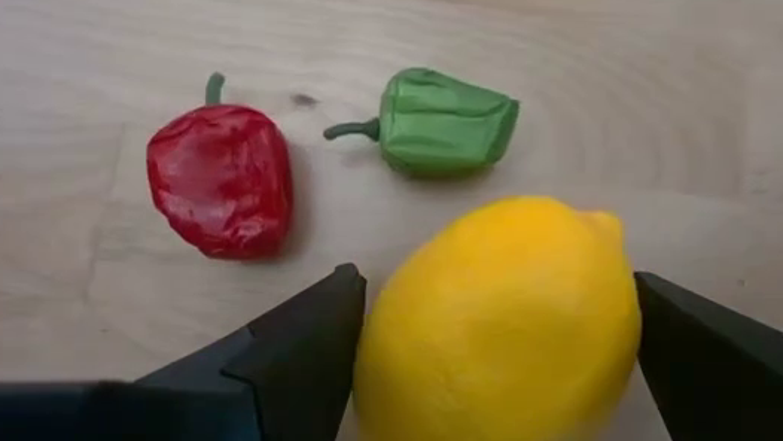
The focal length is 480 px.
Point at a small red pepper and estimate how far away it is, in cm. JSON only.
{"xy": [219, 163], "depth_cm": 10.7}
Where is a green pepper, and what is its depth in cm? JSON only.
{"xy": [441, 128], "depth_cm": 10.9}
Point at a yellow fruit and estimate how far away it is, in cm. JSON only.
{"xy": [500, 341], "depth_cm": 7.5}
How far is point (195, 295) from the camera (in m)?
0.123
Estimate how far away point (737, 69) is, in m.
0.140
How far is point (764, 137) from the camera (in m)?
0.137
